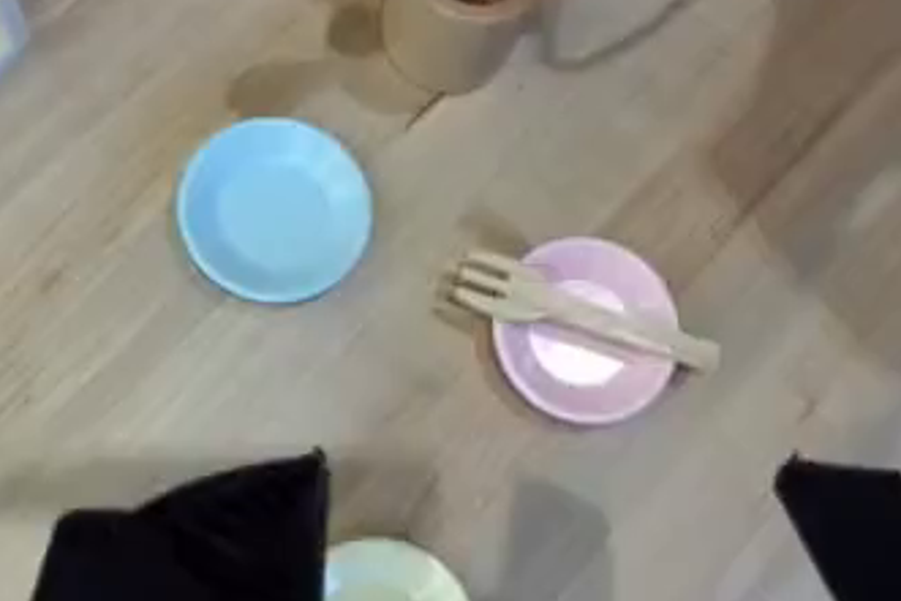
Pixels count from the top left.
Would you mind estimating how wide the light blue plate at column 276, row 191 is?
0.079m
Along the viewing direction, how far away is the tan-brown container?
0.393m
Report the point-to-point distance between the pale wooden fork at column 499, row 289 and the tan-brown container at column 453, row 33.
0.103m
